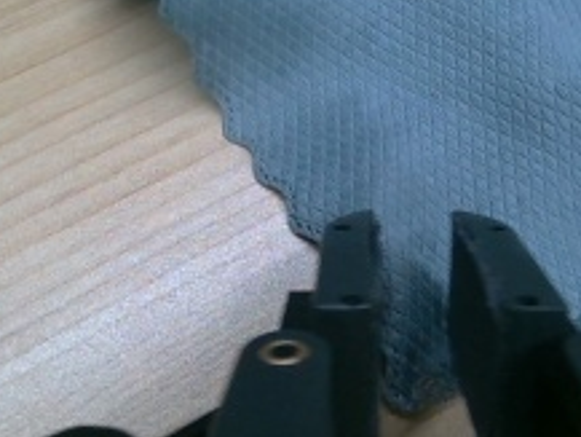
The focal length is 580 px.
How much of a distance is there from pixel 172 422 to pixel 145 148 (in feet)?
0.191

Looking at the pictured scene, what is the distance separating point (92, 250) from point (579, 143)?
0.336ft

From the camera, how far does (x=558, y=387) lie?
6.5 centimetres

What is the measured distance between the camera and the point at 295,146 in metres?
0.113

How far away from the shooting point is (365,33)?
0.127 metres

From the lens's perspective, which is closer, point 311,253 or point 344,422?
point 344,422

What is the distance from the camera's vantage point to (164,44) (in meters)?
0.144

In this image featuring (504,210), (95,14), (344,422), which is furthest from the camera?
(95,14)

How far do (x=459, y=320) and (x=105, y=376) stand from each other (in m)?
0.064

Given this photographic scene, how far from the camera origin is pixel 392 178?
106 millimetres

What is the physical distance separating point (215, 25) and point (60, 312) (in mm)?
73

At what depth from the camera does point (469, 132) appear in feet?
0.372

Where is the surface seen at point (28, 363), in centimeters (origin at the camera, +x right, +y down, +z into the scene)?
(-4.7, 2.6, 11.0)

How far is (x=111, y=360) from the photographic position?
0.359 feet

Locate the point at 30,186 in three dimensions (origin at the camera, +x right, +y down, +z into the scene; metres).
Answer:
(-0.053, -0.007, 0.127)

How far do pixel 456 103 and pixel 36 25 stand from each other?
0.336 ft

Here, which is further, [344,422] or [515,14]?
[515,14]

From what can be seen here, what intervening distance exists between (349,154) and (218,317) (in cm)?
4.0

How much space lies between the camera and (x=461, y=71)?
0.121 m

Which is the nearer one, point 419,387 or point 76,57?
point 419,387

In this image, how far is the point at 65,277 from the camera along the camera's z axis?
0.384 ft

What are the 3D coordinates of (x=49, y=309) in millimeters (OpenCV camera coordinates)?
(-45, 17, 114)

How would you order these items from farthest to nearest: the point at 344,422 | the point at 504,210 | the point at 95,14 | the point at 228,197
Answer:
the point at 95,14 > the point at 228,197 > the point at 504,210 > the point at 344,422
